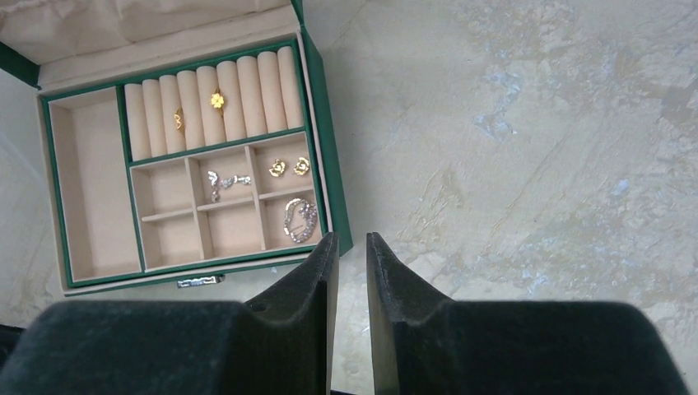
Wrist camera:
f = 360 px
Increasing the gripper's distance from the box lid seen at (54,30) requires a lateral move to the right.
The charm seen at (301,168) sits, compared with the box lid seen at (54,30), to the right in the photo.
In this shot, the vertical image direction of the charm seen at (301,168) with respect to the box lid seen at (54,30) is down.
